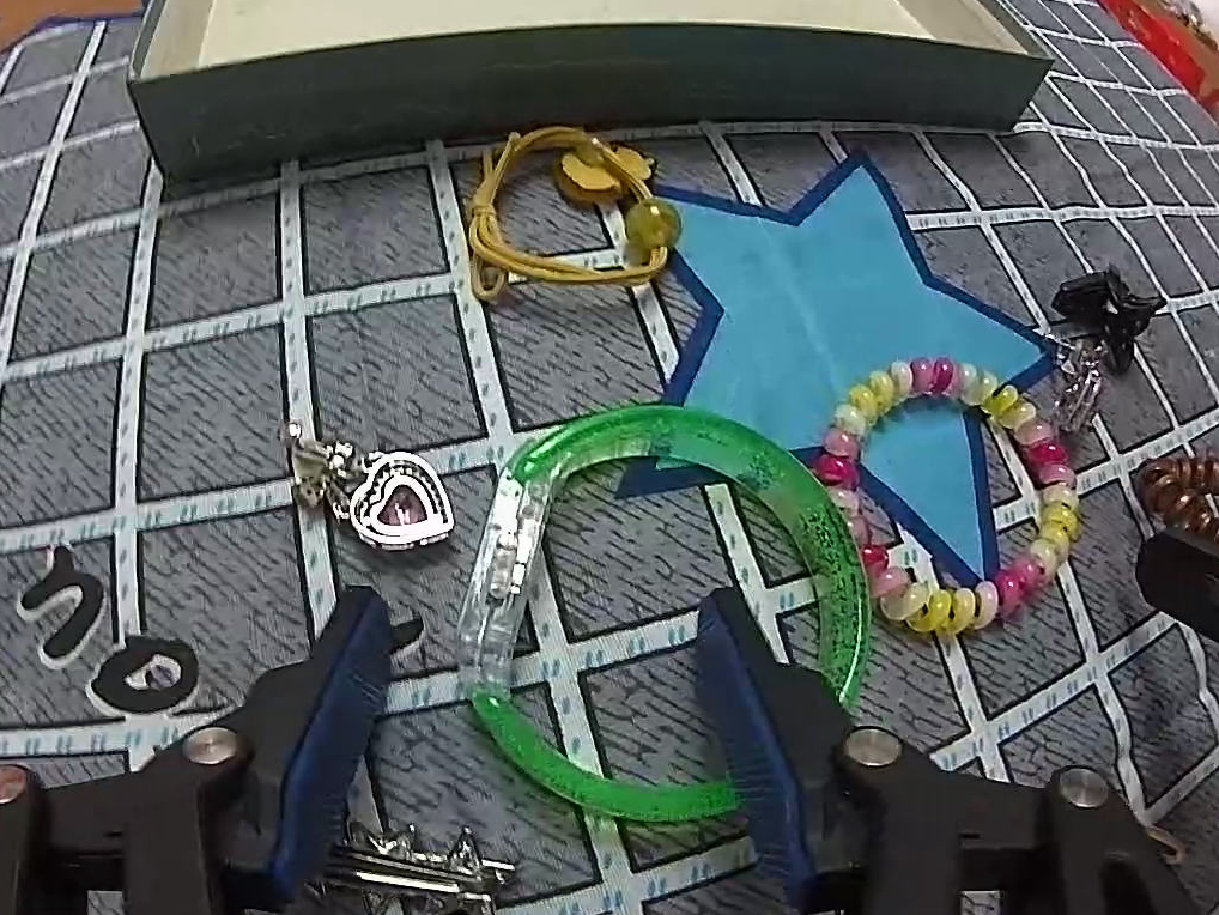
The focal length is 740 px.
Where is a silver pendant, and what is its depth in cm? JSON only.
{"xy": [390, 501], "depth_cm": 13.3}
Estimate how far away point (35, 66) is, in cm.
20.4
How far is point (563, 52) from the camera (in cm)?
16.6
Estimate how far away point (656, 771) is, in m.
0.115
